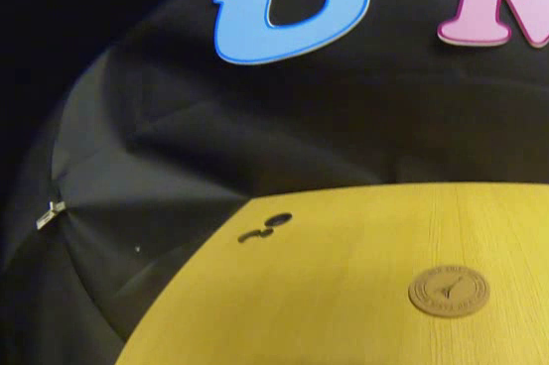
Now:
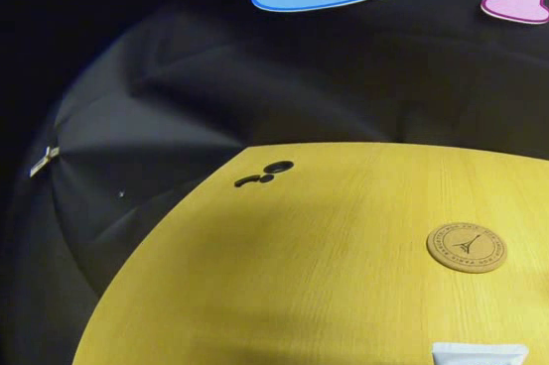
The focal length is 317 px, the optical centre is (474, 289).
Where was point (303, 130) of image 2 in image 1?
[300, 178]
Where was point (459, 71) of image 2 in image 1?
[434, 106]
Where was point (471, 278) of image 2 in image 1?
[449, 323]
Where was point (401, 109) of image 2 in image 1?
[387, 151]
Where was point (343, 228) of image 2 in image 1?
[333, 281]
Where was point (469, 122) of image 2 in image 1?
[455, 155]
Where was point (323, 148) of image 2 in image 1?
[320, 196]
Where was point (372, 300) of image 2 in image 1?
[355, 352]
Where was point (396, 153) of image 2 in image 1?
[388, 195]
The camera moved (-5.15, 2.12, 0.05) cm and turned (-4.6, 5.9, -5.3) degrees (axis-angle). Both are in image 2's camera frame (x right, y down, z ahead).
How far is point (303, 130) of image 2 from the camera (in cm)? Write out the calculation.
Match in image 1: (300, 178)
Lens distortion: too large to triangulate
Estimated depth ≈ 47.1 cm
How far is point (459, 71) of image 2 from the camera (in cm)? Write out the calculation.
Match in image 1: (434, 106)
Lens distortion: too large to triangulate
Estimated depth ≈ 41.5 cm
